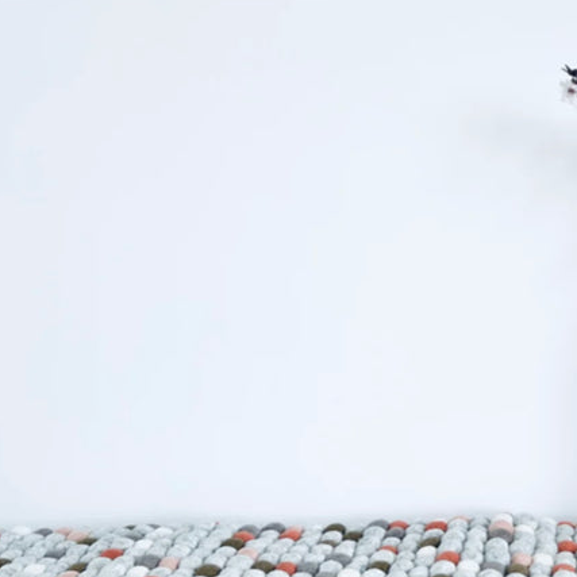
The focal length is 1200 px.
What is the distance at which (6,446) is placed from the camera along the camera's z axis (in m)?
1.43

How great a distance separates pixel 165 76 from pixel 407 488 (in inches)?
21.5

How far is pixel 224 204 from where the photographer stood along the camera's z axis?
137cm

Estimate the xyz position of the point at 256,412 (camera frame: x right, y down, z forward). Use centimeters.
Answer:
(-4, 14, 140)

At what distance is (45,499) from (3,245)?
30 cm

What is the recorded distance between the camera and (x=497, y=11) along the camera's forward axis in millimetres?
1309

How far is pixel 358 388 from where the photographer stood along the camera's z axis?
1378 millimetres

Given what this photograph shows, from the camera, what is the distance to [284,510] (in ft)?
4.61

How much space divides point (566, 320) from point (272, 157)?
381 mm

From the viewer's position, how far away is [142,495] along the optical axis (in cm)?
142

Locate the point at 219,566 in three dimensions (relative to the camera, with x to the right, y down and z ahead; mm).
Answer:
(-67, 275, 1215)

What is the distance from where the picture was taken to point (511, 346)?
135cm

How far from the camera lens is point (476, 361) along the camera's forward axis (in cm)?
136

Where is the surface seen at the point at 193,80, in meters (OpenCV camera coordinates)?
(-0.11, -0.24, 1.36)

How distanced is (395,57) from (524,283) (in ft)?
0.96

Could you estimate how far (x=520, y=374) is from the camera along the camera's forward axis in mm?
1353

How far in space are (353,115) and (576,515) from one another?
1.71 ft

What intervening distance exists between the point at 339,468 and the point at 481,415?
0.17 m
